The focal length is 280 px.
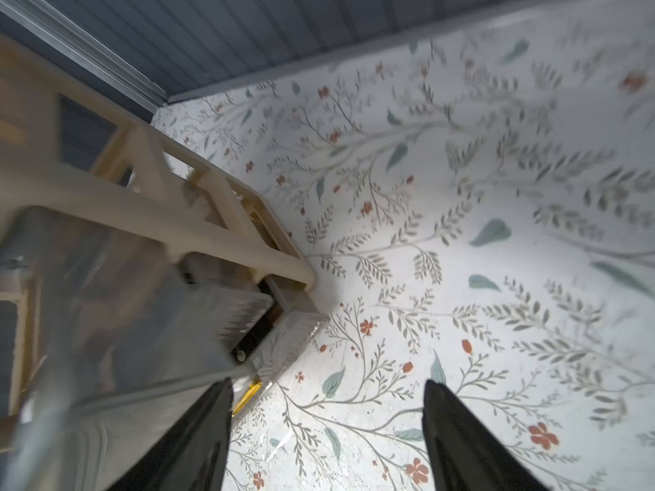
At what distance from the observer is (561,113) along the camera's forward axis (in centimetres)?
22.7

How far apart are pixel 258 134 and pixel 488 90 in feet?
1.02

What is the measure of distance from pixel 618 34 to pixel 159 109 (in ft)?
2.52

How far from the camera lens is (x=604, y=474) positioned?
168mm

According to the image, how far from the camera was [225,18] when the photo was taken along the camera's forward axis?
0.43 meters

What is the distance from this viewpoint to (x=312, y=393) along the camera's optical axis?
27.4 centimetres

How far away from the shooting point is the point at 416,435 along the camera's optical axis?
222mm

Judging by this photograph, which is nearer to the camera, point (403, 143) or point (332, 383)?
point (332, 383)

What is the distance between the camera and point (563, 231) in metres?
0.21

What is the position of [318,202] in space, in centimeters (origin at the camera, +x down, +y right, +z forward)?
(-4.9, -1.1, 33.4)

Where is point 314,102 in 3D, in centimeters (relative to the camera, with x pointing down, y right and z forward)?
(-18.7, -1.8, 38.3)

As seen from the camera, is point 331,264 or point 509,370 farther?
point 331,264

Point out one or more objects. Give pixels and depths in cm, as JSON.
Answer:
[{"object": "floral tabletop", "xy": [502, 254], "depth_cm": 22.3}]

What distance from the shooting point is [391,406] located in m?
0.24

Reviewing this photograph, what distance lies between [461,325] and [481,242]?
68 millimetres

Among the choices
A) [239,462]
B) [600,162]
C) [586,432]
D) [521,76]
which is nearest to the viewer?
[586,432]

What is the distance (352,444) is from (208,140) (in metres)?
0.48

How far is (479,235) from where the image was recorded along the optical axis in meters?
0.23
